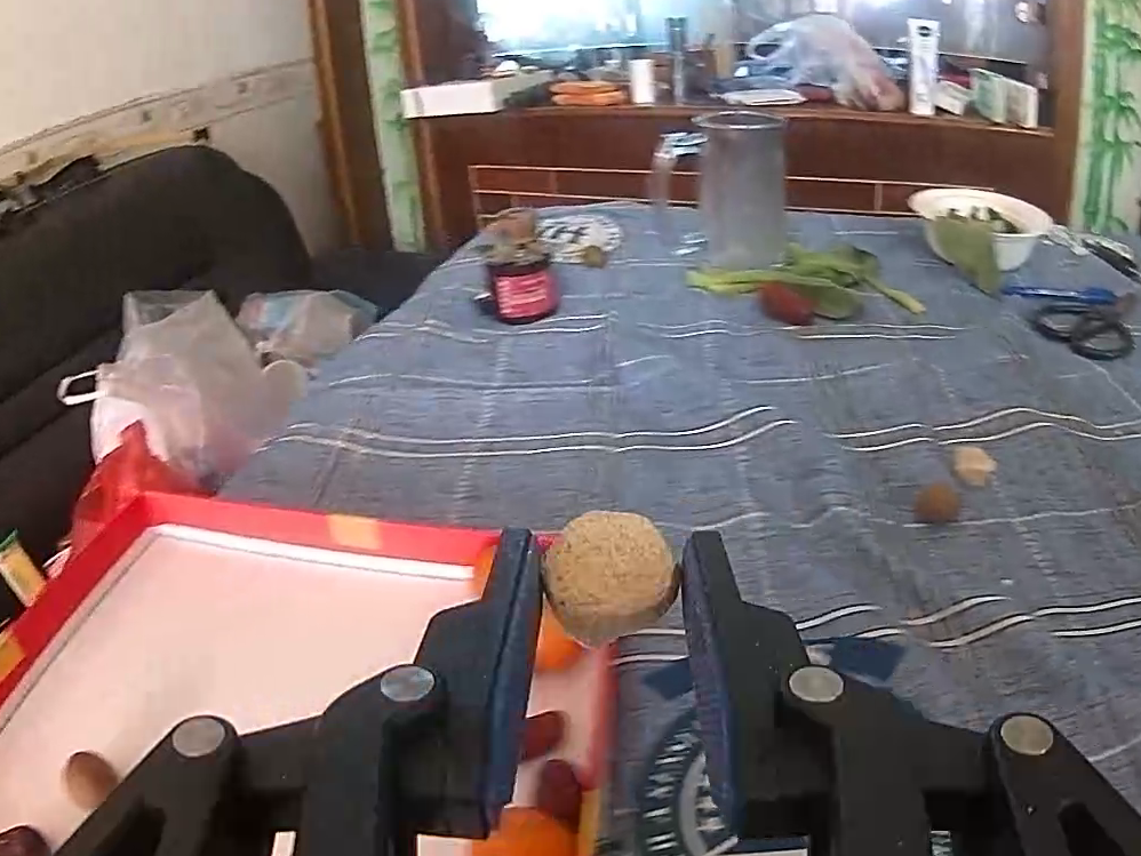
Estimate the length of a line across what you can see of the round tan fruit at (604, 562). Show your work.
Actual span ≈ 2.3 cm
Endpoints: (585, 513), (632, 632)
Span in pixels = √((632 - 585)² + (632 - 513)²) = 128 px
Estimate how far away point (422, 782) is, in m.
0.067
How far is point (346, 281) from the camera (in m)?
1.331
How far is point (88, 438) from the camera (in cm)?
84.3
